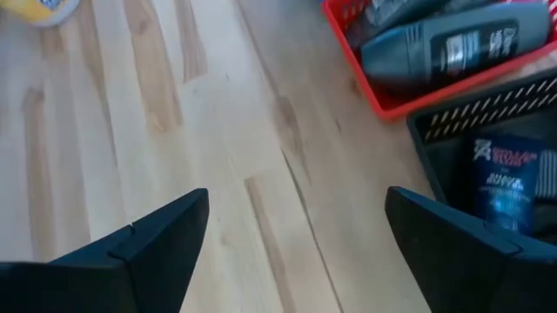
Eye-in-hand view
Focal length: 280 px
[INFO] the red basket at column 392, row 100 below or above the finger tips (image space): above
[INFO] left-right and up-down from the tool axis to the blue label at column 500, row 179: right: 13.2 cm, then down: 2.0 cm
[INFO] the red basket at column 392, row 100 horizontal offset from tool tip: right: 8.0 cm
